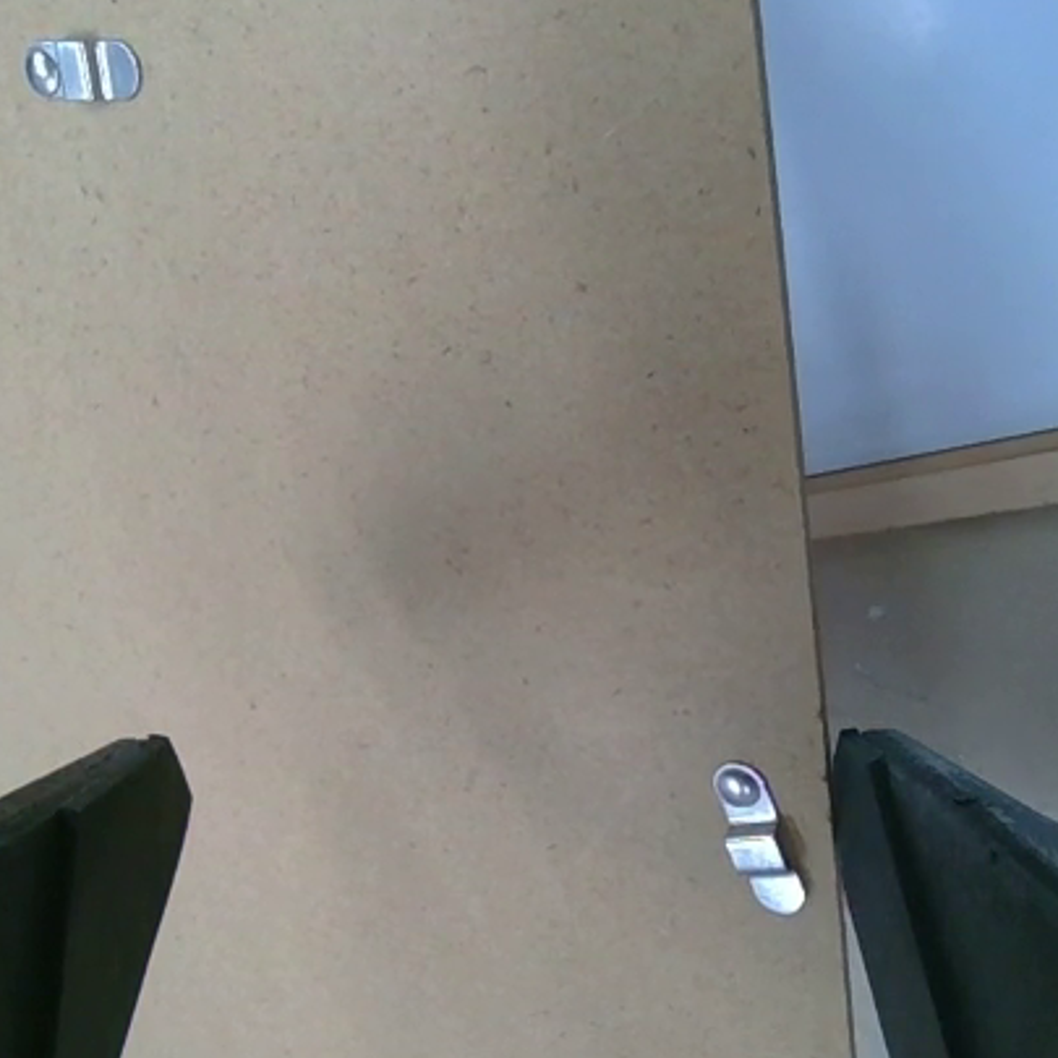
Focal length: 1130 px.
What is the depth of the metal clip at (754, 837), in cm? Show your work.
Physical size ≈ 2.2 cm
Endpoints: (728, 762), (781, 913)
Size in the image = √((781 - 728)² + (913 - 762)²) = 160 px
Distance from the camera = focal length × physical size / size in the image = 1130 × 2.2 / 160 = 15.5 cm
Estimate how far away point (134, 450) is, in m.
0.180
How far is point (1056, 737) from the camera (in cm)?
34.3
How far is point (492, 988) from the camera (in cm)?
18.1
